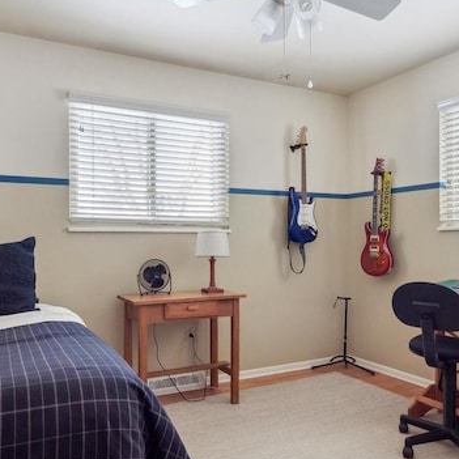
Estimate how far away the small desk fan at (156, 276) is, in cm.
309.0
